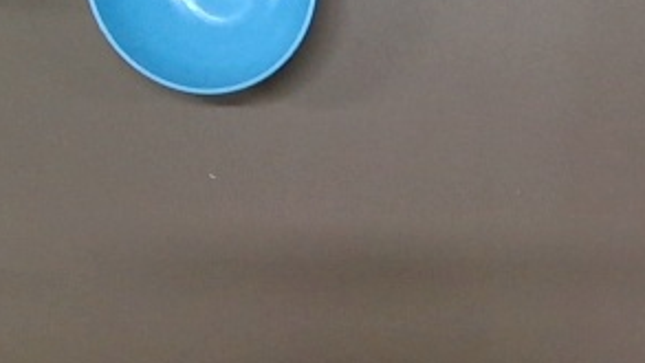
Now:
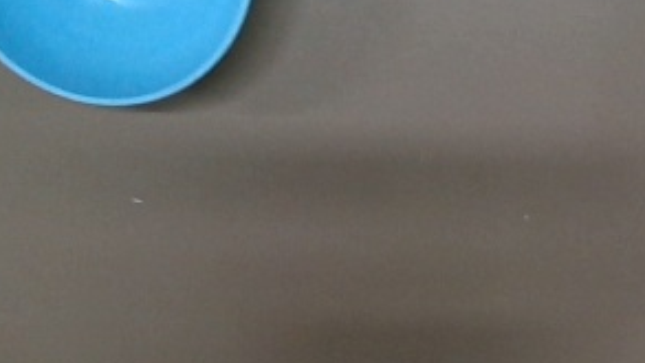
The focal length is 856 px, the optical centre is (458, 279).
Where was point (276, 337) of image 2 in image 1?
[318, 287]
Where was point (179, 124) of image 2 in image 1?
[249, 115]
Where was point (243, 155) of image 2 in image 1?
[297, 139]
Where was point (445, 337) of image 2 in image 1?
[454, 288]
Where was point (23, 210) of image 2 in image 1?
[124, 182]
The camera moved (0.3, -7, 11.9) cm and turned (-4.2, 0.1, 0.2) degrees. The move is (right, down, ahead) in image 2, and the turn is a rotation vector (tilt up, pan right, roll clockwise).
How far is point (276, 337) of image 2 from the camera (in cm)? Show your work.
Match in image 1: (318, 287)
Lens distortion: small
With the camera's turn undone = (318, 287) rotated by (4.2, -0.1, -0.2) degrees = (316, 225)
Shift in y = 225 − 337 = -112 px
Pixels from centre = 225 − 279 = -54 px
Depth = (focal length × move down − pixels from centre × move ahead) ÷ shift = (856 × (-7) − (-54) × 11.9) ÷ (-112) = (-5992 − (-642.6)) ÷ (-112) = -5349.4 ÷ (-112) = 47.8 cm
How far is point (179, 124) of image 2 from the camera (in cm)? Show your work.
Match in image 1: (249, 115)
Lens distortion: small
With the camera's turn undone = (249, 115) rotated by (4.2, -0.1, -0.2) degrees = (243, 50)
Shift in y = 50 − 124 = -74 px
Pixels from centre = 50 − 279 = -229 px
Depth = (focal length × move down − pixels from centre × move ahead) ÷ shift = (856 × (-7) − (-229) × 11.9) ÷ (-74) = (-5992 − (-2725.1)) ÷ (-74) = -3266.9 ÷ (-74) = 44.1 cm
